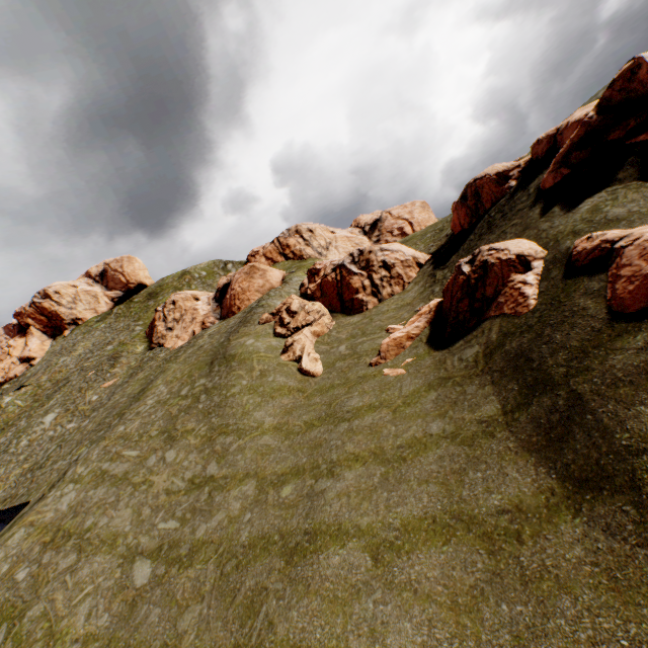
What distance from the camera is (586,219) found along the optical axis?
1333 cm

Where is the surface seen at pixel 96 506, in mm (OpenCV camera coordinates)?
(-12409, 9977, 17688)

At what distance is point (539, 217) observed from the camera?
16.4 metres

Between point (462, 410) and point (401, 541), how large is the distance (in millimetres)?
5013

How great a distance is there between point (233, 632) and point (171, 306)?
43972 millimetres

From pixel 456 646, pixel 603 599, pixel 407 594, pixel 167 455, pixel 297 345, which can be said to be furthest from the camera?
pixel 297 345

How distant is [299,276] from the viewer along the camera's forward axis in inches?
1735

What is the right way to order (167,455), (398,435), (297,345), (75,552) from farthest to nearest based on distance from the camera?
(297,345)
(167,455)
(75,552)
(398,435)

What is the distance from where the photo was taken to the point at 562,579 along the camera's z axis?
627 cm

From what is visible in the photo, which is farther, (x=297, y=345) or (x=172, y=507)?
(x=297, y=345)

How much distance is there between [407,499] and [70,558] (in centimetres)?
1629

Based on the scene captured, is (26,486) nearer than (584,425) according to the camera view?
No

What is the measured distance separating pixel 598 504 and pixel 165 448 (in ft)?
68.3

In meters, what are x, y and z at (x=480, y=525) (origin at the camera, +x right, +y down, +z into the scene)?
(3.91, 5.05, 8.10)

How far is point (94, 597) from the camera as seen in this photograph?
1292cm

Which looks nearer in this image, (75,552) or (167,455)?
(75,552)

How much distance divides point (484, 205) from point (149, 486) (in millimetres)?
29672

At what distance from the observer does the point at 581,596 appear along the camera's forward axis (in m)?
5.90

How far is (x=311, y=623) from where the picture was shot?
8.01 metres

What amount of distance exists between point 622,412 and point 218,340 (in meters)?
29.7

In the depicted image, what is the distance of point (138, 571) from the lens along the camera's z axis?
1334 centimetres

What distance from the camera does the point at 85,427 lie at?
3064 cm

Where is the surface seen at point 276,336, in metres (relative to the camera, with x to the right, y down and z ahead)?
(-3.98, 1.07, 27.42)
